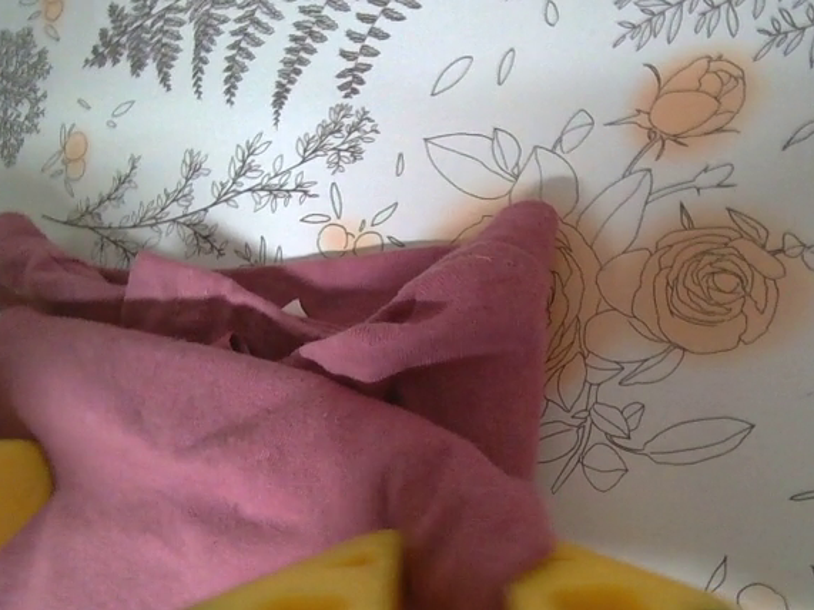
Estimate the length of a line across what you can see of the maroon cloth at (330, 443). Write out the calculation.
Actual span ~ 10.8 cm
Edge pixels: (40, 443), (538, 443)
Span in pixels = 538 - 40 = 498 px
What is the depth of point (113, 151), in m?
0.172
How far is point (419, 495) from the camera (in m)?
0.087
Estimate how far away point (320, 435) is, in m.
0.099
